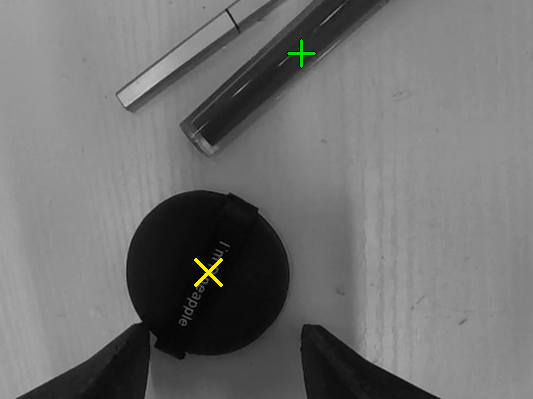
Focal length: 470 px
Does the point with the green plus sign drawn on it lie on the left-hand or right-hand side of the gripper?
right
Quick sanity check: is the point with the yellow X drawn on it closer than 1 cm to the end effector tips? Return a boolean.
False
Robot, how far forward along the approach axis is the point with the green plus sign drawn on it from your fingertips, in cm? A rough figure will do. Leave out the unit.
4
